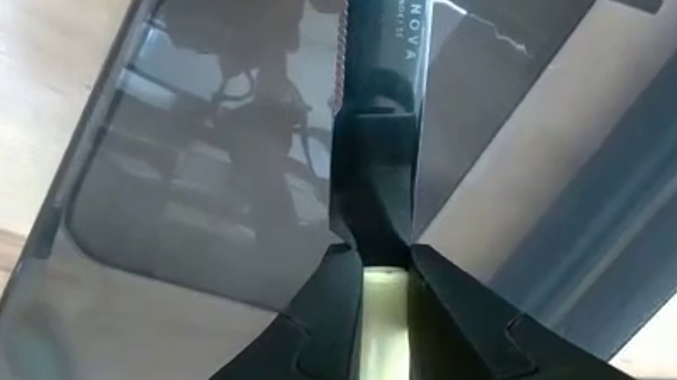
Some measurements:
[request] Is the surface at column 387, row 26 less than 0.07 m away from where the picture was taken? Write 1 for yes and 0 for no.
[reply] 0
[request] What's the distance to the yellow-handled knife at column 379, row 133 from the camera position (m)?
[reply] Its depth is about 0.101 m.
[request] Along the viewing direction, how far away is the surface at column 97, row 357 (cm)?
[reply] 21.3 cm or so.
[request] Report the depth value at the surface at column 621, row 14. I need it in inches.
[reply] It's about 7.4 in away.
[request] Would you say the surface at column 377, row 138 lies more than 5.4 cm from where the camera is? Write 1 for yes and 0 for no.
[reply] 1
